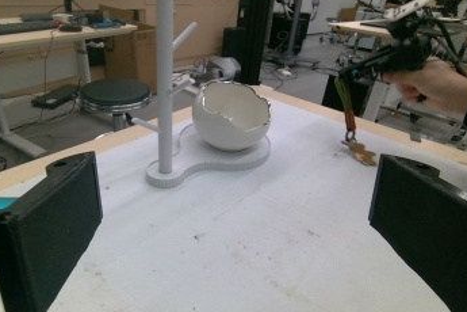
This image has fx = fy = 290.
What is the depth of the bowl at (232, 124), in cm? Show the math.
Real span ≈ 13.4 cm
Edges: (192, 116), (270, 116)
Span in the image = 270 - 192 = 78 px
Depth = focal length * real span / span in the image = 290 * 13.4 / 78 = 49.8 cm
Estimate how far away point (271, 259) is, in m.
0.34
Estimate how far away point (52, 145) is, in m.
1.76
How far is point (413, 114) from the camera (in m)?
2.43
